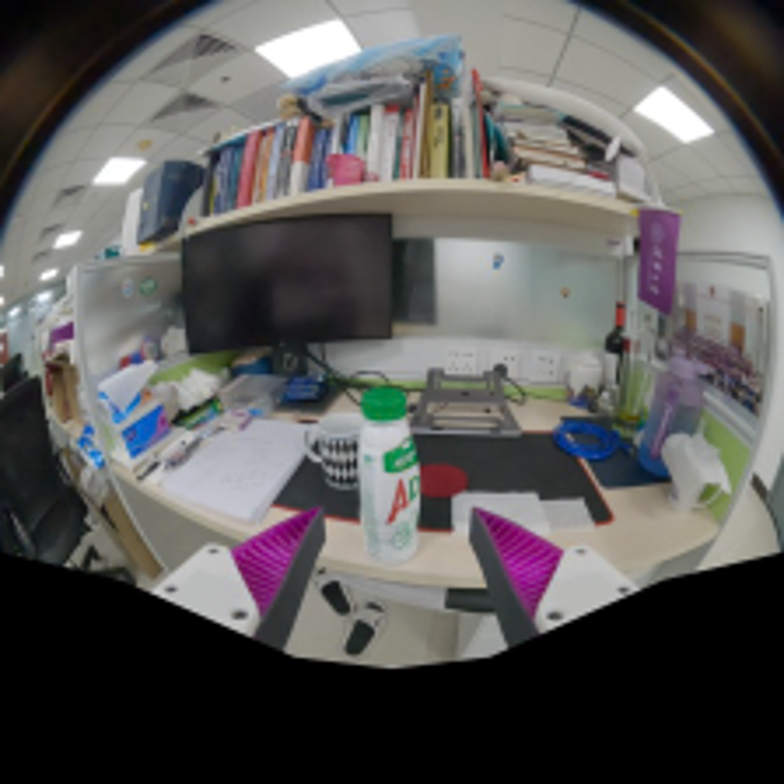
I need the width of the bottle at x=386, y=453. Measure in mm. A rough figure will do.
49
Camera distance of the checkered mug at x=334, y=442, in mm? A rough figure will do.
412
How far is the bottle at x=386, y=453 located from the checkered mug at x=334, y=442, in mm? A rough figure will do.
180
Give me the range from the camera to the bottle at x=386, y=453. Measure in mm. A rough figure will do.
249
i need the depth for the monitor at x=320, y=278
Measure in mm. A rough figure will do.
700
